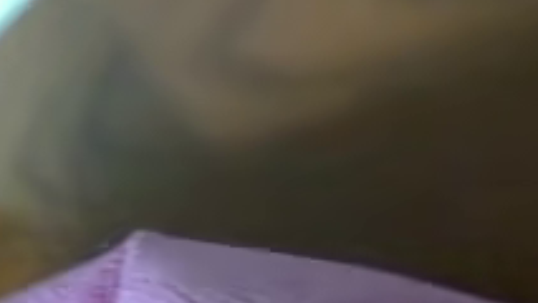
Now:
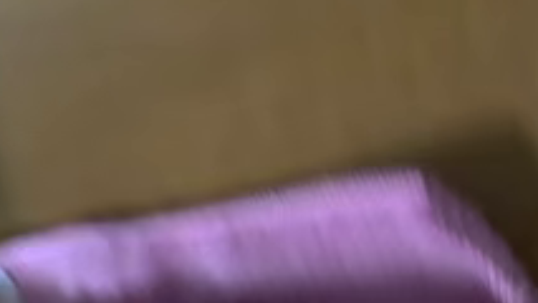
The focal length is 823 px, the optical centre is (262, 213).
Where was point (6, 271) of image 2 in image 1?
out of view
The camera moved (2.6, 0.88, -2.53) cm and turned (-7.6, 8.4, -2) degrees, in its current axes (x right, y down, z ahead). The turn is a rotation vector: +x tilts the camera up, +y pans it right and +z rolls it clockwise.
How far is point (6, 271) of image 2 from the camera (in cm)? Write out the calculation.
In image 1: out of view, so can't triangulate
Depth by eye: about 32.6 cm
